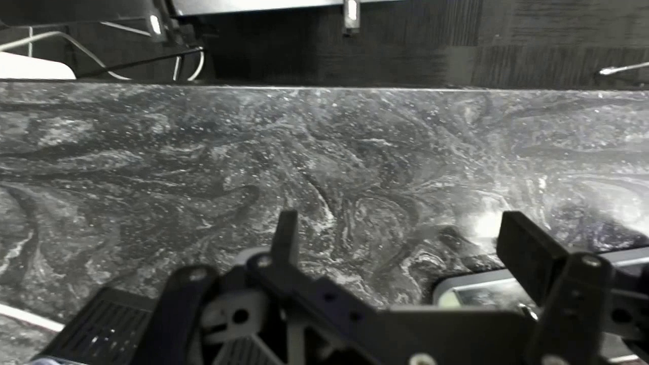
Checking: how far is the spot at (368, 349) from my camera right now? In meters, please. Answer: 0.073
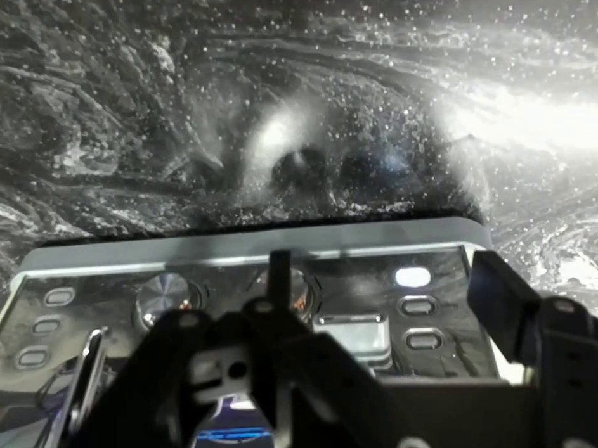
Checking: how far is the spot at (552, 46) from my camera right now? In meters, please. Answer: 0.193
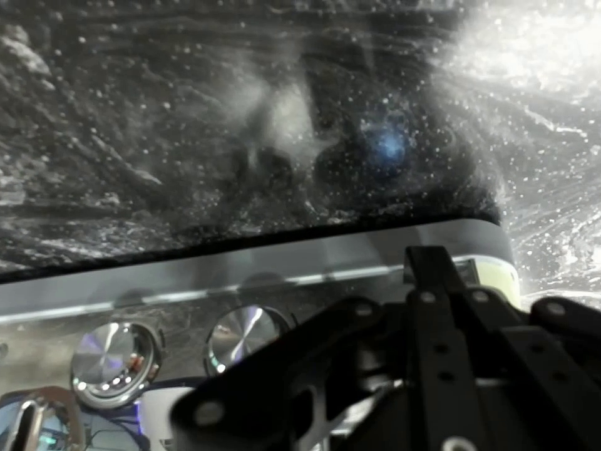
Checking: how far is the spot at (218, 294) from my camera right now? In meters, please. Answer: 0.200
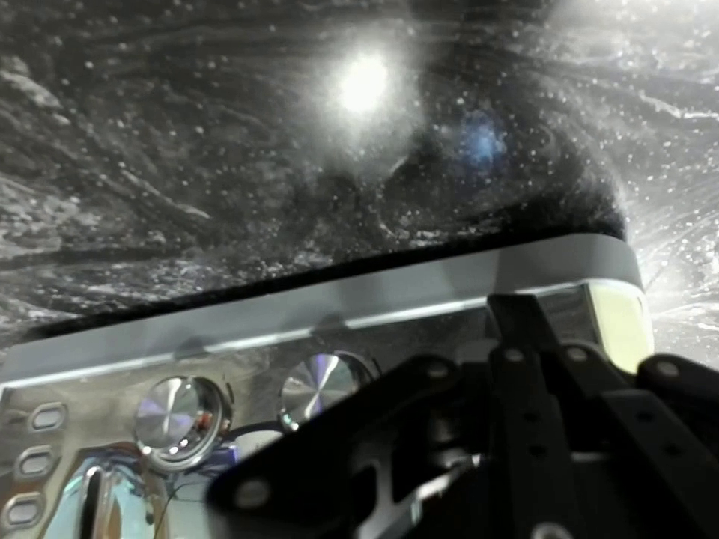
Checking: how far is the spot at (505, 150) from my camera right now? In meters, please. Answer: 0.162
